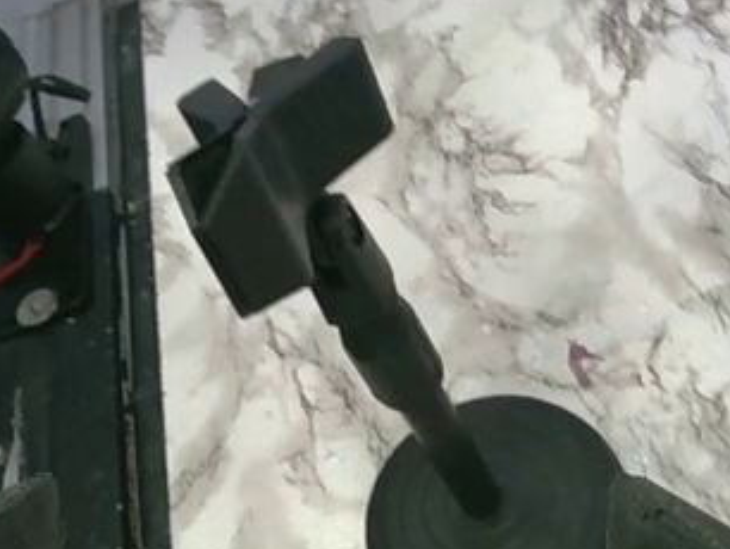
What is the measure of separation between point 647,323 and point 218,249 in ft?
0.896

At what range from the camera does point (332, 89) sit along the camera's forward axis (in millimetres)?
229

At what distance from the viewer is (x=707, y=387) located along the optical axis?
38.3 centimetres

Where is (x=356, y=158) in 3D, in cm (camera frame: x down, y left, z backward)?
(-2.8, 0.2, -23.8)

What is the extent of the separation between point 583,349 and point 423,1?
31.2cm

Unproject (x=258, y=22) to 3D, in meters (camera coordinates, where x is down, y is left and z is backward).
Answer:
(-0.181, 0.077, -0.702)

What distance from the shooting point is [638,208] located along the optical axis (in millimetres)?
458

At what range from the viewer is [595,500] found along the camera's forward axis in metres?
0.356

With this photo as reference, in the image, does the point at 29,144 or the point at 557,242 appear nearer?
the point at 557,242

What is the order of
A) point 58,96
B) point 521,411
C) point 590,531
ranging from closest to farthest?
point 590,531
point 521,411
point 58,96

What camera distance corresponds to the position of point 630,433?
0.382 metres

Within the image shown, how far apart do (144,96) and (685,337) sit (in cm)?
45.3

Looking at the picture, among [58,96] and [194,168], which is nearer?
[194,168]

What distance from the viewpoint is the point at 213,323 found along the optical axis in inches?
20.48

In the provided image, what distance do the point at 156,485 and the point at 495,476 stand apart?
18.5 centimetres

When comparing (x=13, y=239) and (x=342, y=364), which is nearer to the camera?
(x=342, y=364)

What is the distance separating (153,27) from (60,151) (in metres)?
0.149

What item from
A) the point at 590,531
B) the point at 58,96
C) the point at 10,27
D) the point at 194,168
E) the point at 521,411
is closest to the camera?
the point at 194,168

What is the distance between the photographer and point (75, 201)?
62.2 cm

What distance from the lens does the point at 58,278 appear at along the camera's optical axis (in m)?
0.588

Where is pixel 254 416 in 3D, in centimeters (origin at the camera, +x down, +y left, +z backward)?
(7.1, 5.6, -46.5)

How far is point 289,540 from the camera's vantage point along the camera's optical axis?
0.412 metres

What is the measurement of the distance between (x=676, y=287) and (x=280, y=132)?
258 mm
